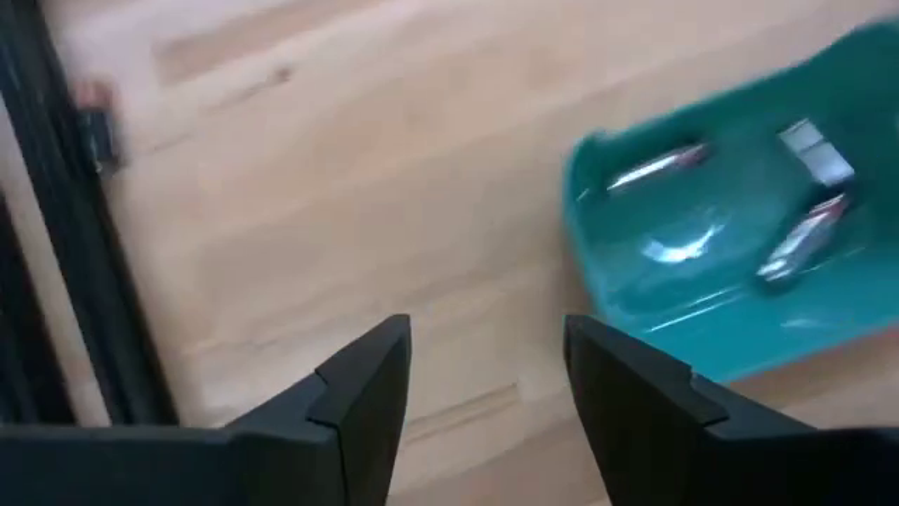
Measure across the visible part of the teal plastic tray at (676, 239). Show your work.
True size ~ 13.1 cm
Opposite edges: (721, 95), (810, 352)
Size in the image = sqrt((810 - 721)**2 + (352 - 95)**2) = 272 px
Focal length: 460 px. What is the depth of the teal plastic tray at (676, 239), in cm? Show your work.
Depth = focal length * true size / size in the image = 460 * 13.1 / 272 = 22.2 cm
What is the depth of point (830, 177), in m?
0.22
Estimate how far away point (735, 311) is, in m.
0.22
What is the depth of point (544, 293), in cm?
23.0
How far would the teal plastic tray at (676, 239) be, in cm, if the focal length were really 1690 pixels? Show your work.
Depth = focal length * true size / size in the image = 1690 * 13.1 / 272 = 81.4 cm
